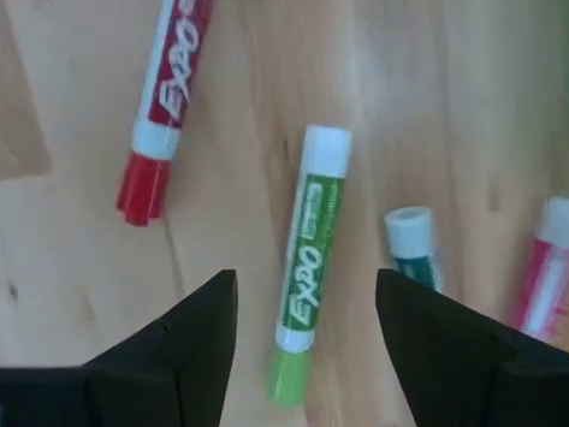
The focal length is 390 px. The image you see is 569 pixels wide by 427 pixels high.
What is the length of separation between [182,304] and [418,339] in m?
0.050

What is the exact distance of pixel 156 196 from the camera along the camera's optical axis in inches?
5.82

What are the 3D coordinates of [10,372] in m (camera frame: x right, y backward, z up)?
(-0.025, -0.034, -0.015)

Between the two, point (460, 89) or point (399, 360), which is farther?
point (460, 89)

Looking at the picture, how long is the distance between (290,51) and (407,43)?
4.4cm

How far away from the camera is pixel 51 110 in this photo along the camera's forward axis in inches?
5.94

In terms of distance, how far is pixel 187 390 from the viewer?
62mm

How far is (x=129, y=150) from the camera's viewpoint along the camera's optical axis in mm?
155

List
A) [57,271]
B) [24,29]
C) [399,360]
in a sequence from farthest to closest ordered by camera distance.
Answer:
[57,271] → [24,29] → [399,360]

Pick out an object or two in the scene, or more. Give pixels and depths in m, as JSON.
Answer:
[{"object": "green marker", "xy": [307, 250], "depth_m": 0.151}, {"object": "red marker", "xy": [163, 111], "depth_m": 0.138}]

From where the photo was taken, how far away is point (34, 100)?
0.150 m

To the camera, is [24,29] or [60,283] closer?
[24,29]

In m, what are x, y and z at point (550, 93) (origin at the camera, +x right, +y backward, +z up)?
(0.104, -0.156, 0.047)

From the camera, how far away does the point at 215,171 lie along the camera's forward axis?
0.158 m

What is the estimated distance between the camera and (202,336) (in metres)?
0.069

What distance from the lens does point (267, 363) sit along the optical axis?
0.177m

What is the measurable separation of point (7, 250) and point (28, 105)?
63mm

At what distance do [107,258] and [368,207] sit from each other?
11.2cm
